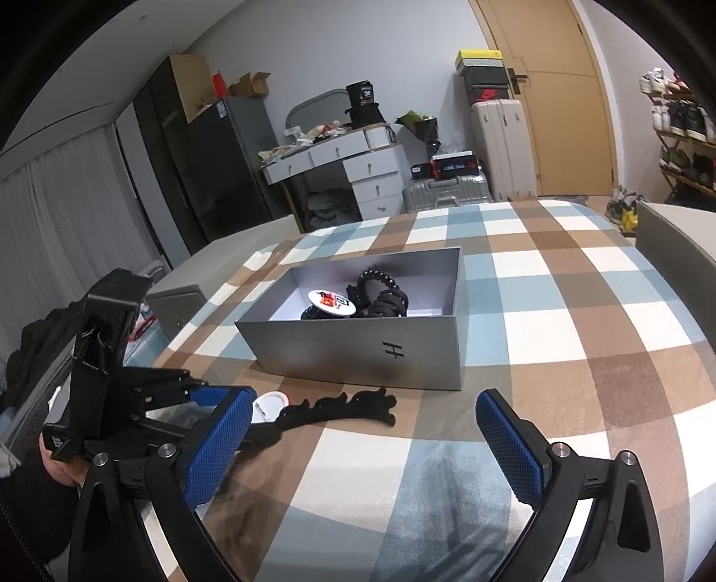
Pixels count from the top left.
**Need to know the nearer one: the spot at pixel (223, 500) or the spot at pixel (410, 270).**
spot at pixel (223, 500)

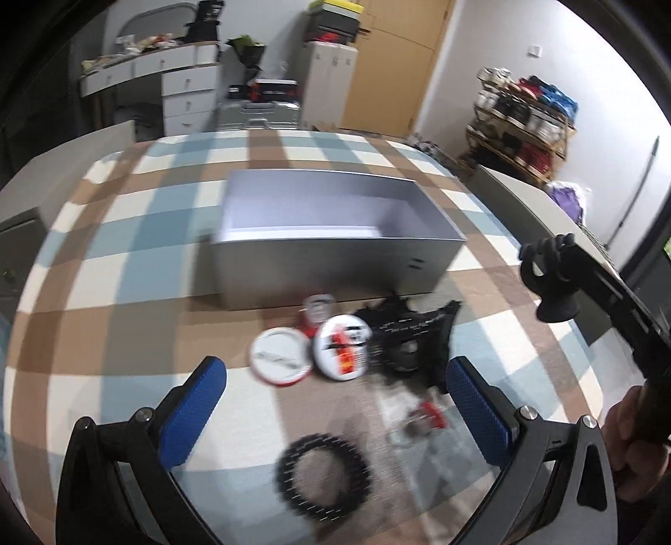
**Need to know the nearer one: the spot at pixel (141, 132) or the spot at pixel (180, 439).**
spot at pixel (180, 439)

